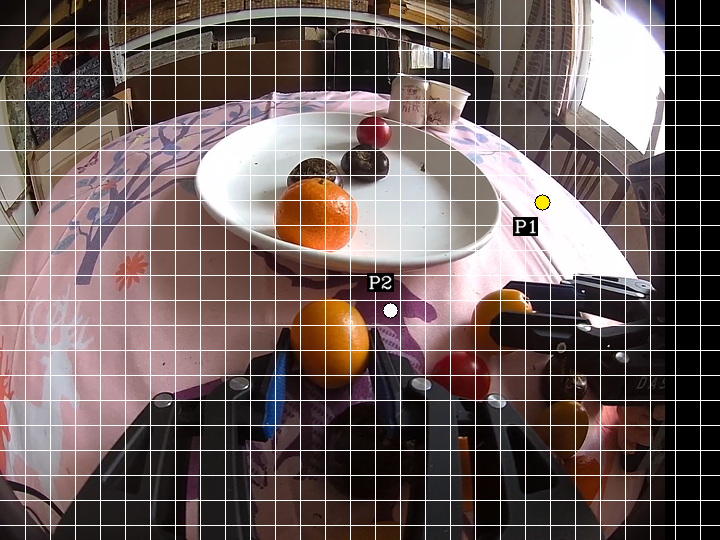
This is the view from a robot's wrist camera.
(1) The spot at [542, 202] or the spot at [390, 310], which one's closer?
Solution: The spot at [390, 310].
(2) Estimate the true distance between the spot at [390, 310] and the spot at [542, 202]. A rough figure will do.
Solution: 29cm.
